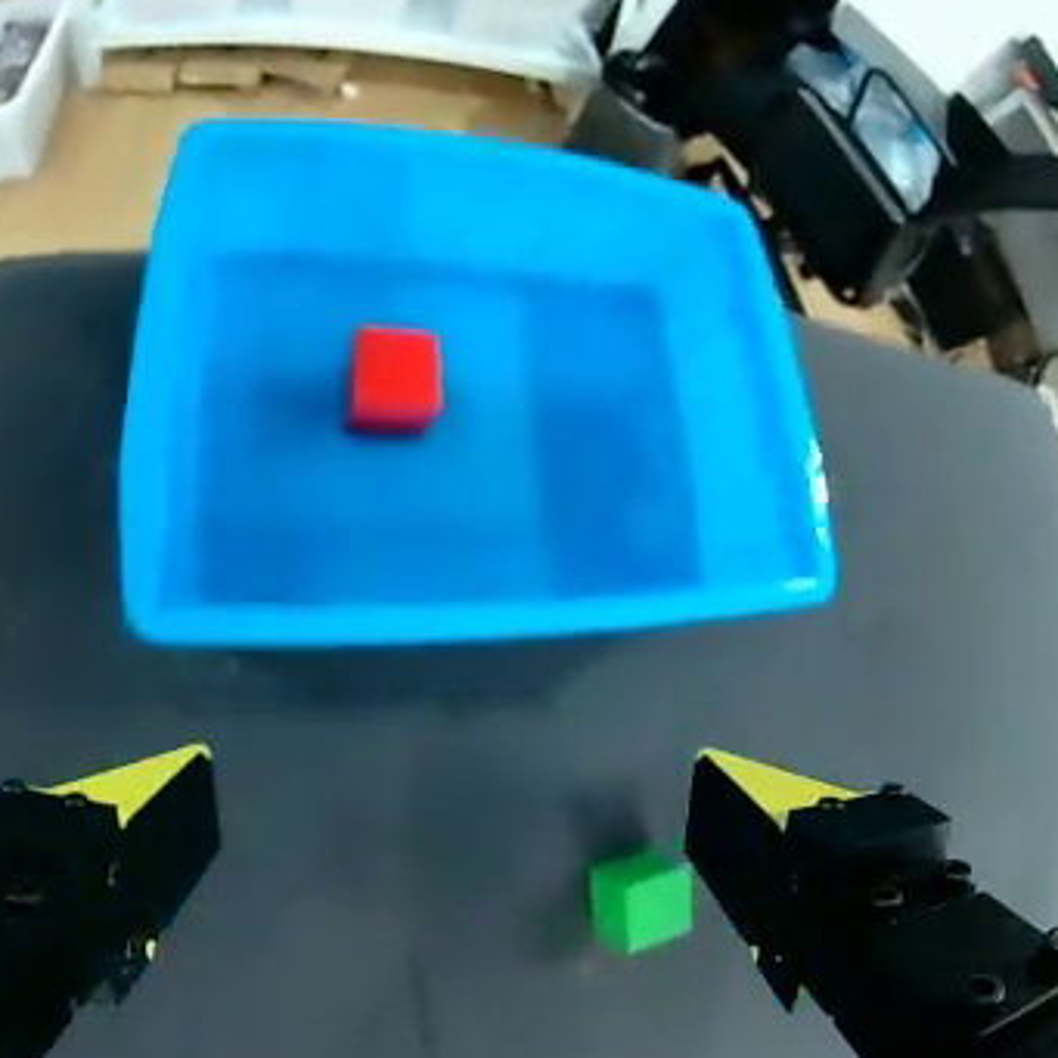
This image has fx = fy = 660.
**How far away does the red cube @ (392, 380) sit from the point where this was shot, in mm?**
About 217 millimeters.

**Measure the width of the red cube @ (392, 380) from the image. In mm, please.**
About 32 millimeters.

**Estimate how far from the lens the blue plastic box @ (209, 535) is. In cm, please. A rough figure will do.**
About 22 centimeters.

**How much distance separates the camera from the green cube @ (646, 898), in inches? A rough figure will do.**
About 8 inches.

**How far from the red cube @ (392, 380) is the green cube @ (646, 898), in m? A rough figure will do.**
About 0.21 meters.

